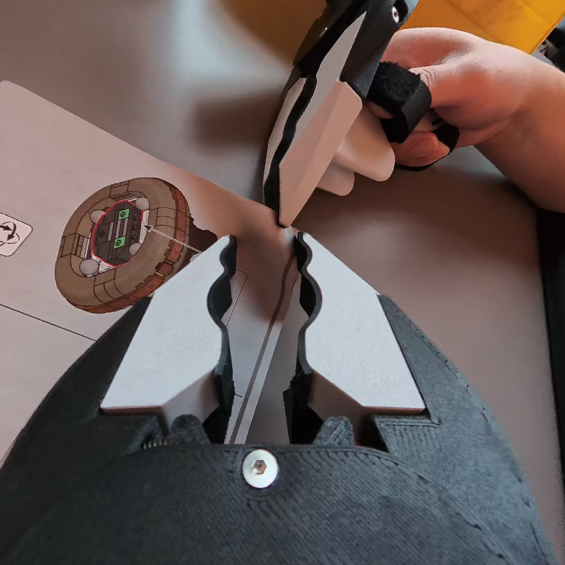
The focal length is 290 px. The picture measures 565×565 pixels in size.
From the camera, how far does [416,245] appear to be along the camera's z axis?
213 millimetres

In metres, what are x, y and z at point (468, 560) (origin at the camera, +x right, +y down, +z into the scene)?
(0.025, 0.038, 0.045)

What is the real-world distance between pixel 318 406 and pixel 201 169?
0.461 ft

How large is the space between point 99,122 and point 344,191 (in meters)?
0.14

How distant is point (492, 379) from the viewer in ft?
0.67

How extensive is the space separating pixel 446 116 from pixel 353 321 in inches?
6.94

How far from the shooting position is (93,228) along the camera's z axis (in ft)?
0.43

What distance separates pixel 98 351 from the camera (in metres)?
0.07

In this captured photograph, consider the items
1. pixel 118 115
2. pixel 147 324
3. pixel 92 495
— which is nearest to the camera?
pixel 92 495

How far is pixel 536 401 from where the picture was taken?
215 millimetres

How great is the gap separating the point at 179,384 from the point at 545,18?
0.35m

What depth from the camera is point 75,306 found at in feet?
0.40

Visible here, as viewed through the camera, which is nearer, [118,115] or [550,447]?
[118,115]

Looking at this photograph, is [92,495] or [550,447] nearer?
[92,495]

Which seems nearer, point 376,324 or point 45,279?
point 376,324

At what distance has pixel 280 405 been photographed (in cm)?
14.6

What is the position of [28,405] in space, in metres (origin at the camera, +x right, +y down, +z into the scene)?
(-0.094, 0.045, 0.107)

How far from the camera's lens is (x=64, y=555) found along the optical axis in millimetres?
43

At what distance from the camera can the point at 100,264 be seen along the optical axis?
0.13 meters

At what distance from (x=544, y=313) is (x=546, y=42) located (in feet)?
1.54

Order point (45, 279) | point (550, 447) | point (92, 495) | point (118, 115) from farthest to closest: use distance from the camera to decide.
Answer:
point (550, 447), point (118, 115), point (45, 279), point (92, 495)

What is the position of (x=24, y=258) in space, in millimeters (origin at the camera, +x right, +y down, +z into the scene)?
(-109, -11, 118)

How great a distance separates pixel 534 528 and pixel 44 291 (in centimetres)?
15.8
